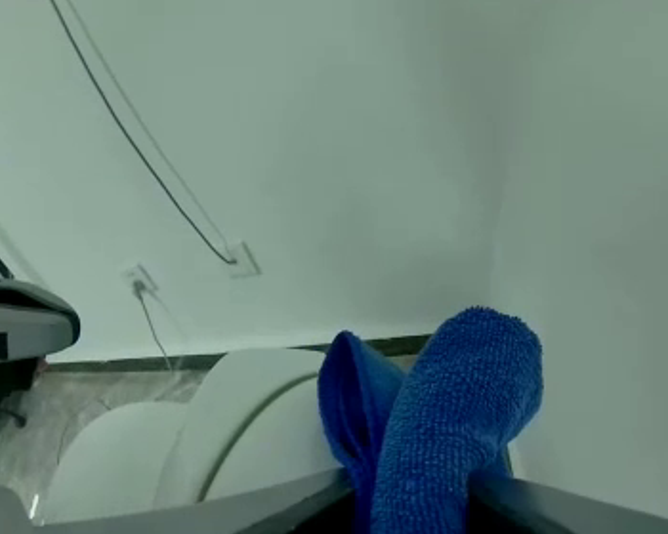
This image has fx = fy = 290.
From the viewpoint of this photo, the cloth at column 418, row 517 is 0.055 m away.
Pixel column 584, row 225 lies at roughly 0.242 m from the camera.
The distance from the camera to pixel column 565, row 508 is 0.041 m.
When pixel column 199, row 140 and pixel column 605, row 391 are compared by camera distance, the farther is pixel column 199, row 140.
Relative to the camera, pixel column 378, row 212 sits at a depth of 0.574 m.
From the lens, pixel column 552, row 189 is about 0.312 m away.
Along the camera's viewing axis, pixel column 161, row 287 is 0.792 m out.
